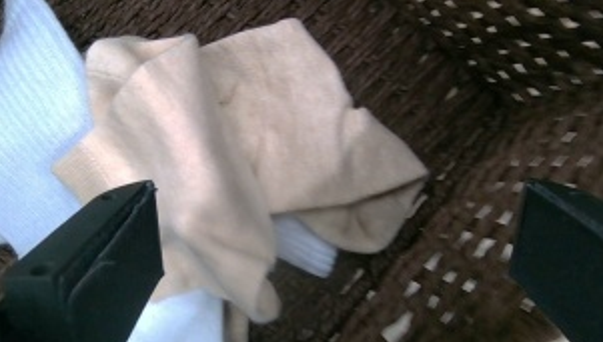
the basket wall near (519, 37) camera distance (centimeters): 18.3
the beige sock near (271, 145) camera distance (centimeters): 19.1
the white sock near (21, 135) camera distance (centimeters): 16.2
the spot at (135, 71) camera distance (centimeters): 15.2
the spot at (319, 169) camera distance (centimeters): 18.5
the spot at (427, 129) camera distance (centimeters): 22.3
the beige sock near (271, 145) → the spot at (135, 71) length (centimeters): 6.5
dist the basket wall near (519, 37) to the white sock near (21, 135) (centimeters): 20.3
